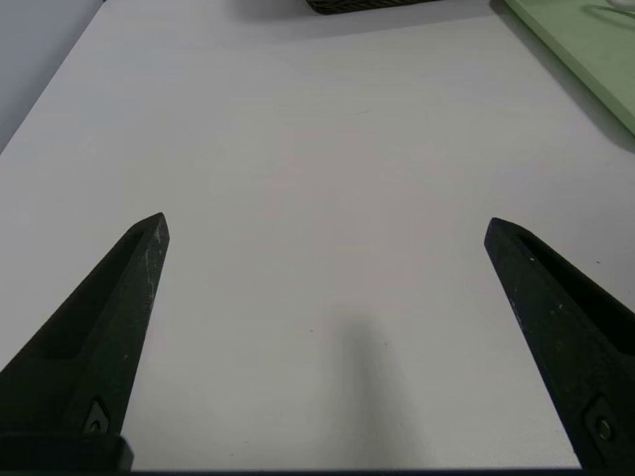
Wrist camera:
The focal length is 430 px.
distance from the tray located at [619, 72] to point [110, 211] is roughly 14 in
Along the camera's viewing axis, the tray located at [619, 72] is 12 in out.
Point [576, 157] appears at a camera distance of 10 in.
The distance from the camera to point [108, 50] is 17 in.
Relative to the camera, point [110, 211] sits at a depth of 10 in.
